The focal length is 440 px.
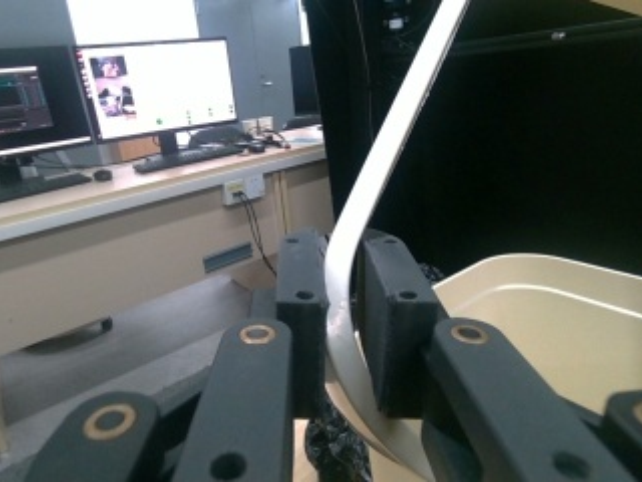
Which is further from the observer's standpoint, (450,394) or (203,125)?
(203,125)

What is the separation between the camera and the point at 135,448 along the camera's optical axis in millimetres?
50

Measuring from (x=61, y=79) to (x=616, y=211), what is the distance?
1773mm

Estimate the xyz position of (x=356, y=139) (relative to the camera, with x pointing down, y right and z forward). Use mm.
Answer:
(-357, 121, 1545)

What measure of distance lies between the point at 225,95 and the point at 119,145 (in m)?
0.546

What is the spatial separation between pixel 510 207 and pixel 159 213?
1.131 meters

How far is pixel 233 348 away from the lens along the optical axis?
6.7cm

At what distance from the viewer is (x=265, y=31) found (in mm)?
4512

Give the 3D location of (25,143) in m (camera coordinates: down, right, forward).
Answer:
(-0.343, -1.041, 1.459)

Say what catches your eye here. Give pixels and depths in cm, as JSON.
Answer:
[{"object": "beige bin", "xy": [590, 332], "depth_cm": 27.3}]

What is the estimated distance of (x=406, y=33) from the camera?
1.430 metres

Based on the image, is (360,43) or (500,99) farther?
(360,43)

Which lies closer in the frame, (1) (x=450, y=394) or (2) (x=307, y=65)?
(1) (x=450, y=394)

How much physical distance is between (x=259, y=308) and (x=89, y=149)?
2.219 m

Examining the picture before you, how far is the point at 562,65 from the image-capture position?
113.0cm

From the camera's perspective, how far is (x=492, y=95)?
4.306 ft

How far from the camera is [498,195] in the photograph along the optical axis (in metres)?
1.409

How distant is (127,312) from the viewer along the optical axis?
6.677ft
